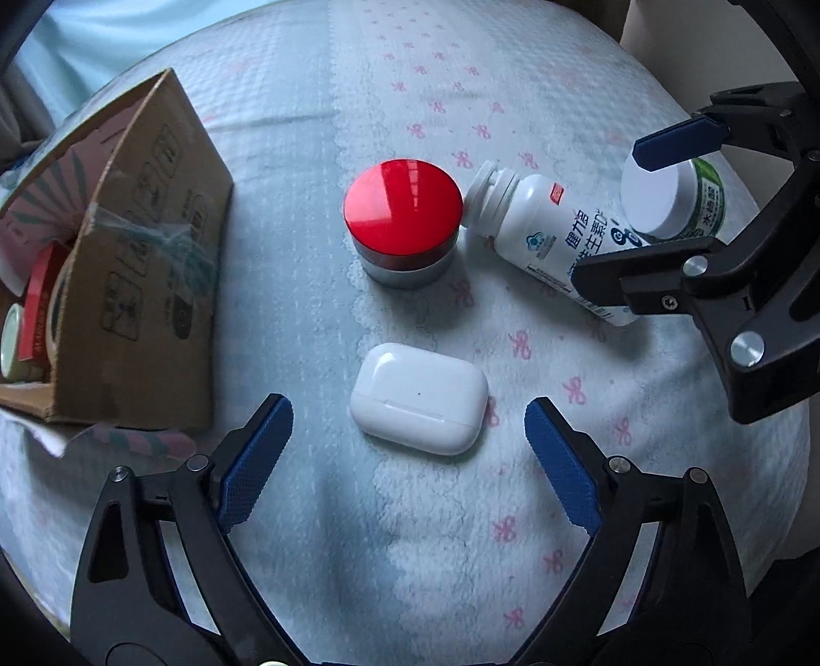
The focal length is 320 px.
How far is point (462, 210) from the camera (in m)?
0.128
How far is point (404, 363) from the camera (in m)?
0.131
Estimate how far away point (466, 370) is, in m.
0.131
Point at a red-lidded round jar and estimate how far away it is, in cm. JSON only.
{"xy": [403, 222], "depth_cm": 12.5}
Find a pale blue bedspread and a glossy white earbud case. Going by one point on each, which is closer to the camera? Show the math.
Pale blue bedspread: pixel (308, 154), depth ≈ 18.2 cm
Glossy white earbud case: pixel (419, 398), depth ≈ 12.5 cm
Comparison: 12.5 < 18.2
Closer to the camera: glossy white earbud case
